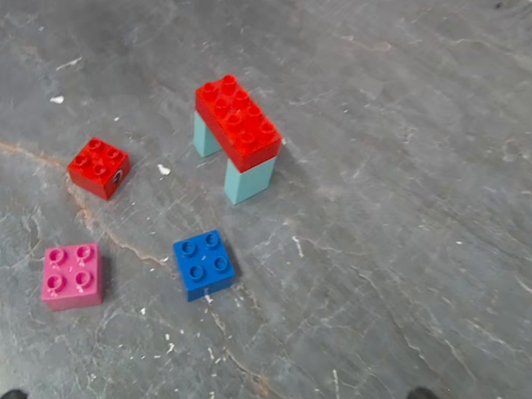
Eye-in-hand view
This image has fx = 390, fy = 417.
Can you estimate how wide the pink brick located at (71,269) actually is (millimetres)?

~33 millimetres.

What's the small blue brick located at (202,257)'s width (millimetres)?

~31 millimetres.

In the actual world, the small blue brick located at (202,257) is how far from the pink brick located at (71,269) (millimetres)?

~81 millimetres.

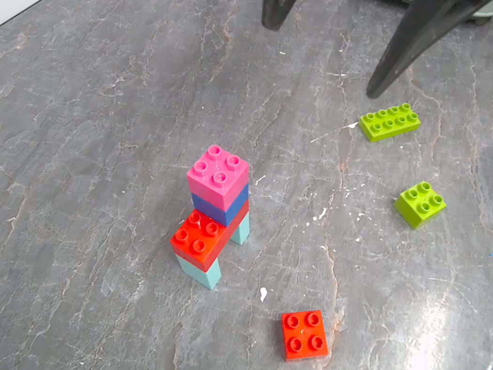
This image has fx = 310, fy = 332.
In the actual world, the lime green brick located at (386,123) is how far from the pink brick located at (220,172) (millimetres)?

~236 millimetres.

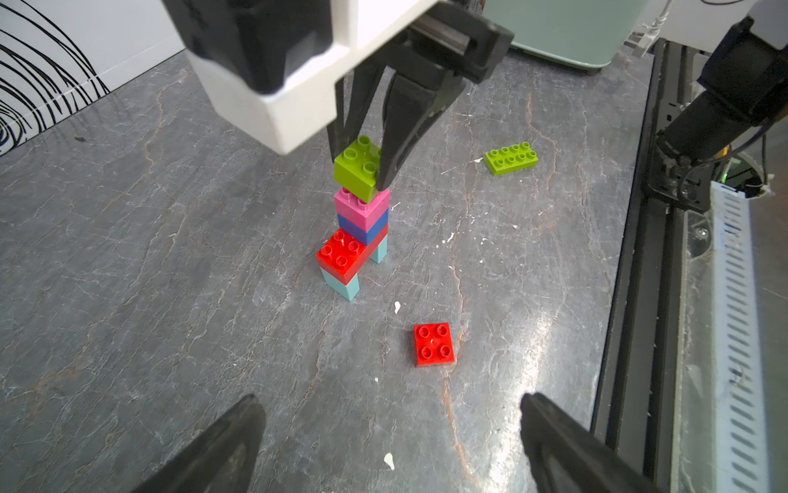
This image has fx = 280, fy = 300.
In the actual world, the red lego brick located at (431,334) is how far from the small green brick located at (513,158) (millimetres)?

~244 millimetres.

